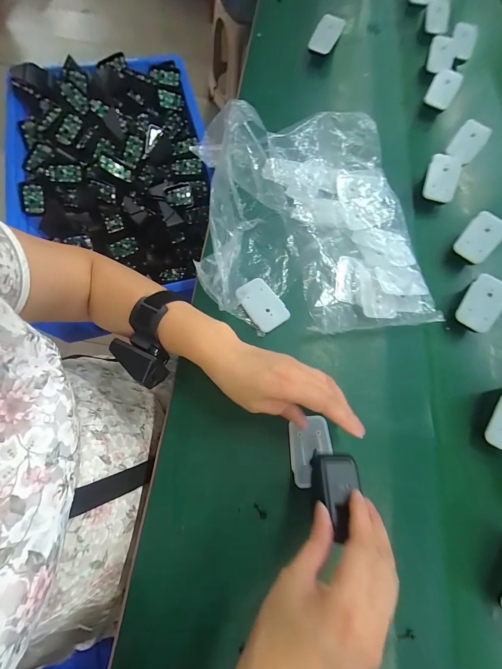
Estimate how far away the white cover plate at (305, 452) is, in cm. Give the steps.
Edges: (306, 416), (310, 488)
Physical size ≈ 7.7 cm
Size in the image = √((310 − 306)² + (488 − 416)²) = 72 px
Focal length ≈ 280 px
Distance from the camera = focal length × physical size / size in the image = 280 × 7.7 / 72 = 29.9 cm
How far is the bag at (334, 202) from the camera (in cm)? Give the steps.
Edges: (196, 271), (421, 271)
Physical size ≈ 28.2 cm
Size in the image = 421 − 196 = 225 px
Distance from the camera = focal length × physical size / size in the image = 280 × 28.2 / 225 = 35.1 cm
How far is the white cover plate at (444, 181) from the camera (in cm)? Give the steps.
Edges: (448, 155), (435, 202)
Physical size ≈ 7.1 cm
Size in the image = √((448 − 435)² + (202 − 155)²) = 49 px
Distance from the camera = focal length × physical size / size in the image = 280 × 7.1 / 49 = 40.6 cm
